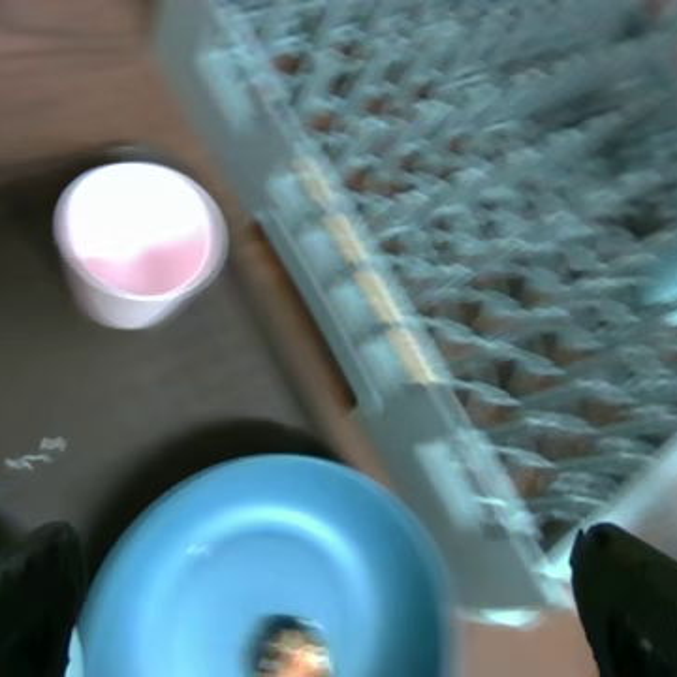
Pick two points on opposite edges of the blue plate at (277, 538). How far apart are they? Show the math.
Physical size ≈ 18.8 cm
Edges: (104, 566), (442, 566)
Size in the image = 442 − 104 = 338 px
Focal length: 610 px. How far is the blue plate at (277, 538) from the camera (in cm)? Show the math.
Depth = focal length × physical size / size in the image = 610 × 18.8 / 338 = 33.9 cm
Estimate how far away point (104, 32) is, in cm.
43.3
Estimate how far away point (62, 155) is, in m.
0.395
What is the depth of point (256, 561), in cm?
36.3
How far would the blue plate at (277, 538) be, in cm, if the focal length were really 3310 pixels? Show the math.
Depth = focal length × physical size / size in the image = 3310 × 18.8 / 338 = 184.1 cm
